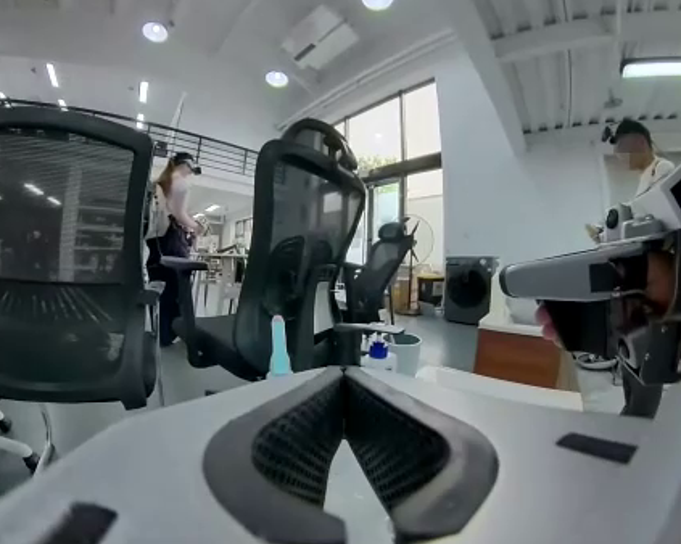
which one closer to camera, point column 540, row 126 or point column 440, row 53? point column 540, row 126
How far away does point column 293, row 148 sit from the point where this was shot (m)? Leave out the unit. 0.56
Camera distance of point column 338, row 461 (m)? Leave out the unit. 0.30
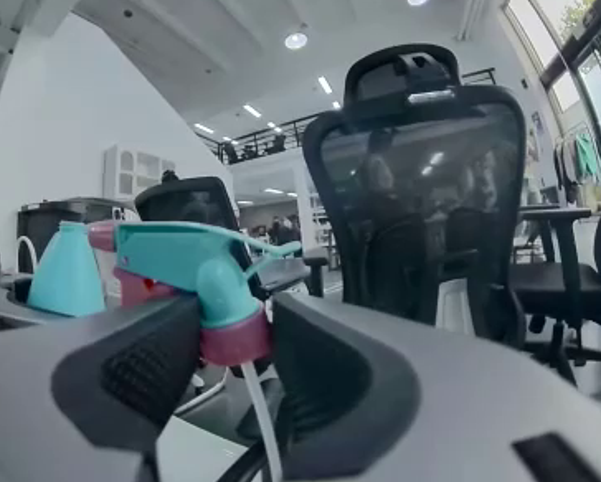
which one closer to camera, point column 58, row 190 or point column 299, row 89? point column 58, row 190
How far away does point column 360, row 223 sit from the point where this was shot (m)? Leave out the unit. 0.55
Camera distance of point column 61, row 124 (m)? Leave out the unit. 1.52
